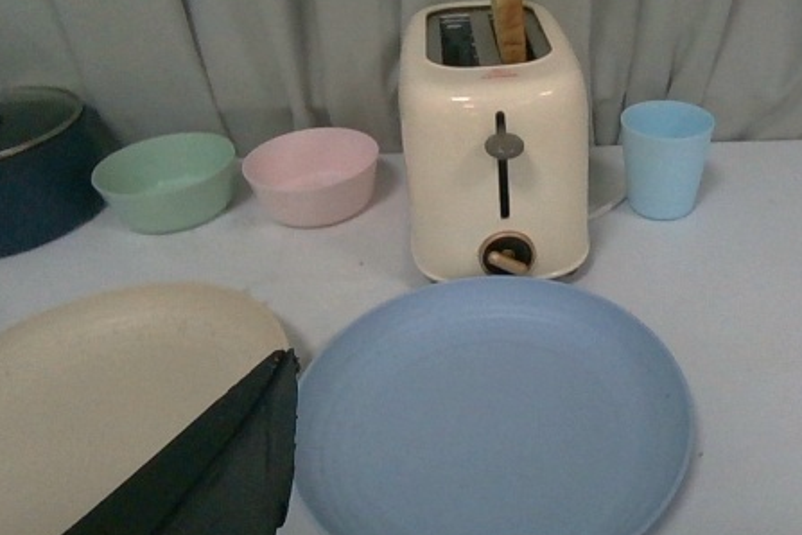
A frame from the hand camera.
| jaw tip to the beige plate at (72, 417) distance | 0.446 m |
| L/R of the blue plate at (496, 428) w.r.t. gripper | left |
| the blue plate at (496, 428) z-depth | 0.418 m |
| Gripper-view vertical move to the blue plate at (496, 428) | down |
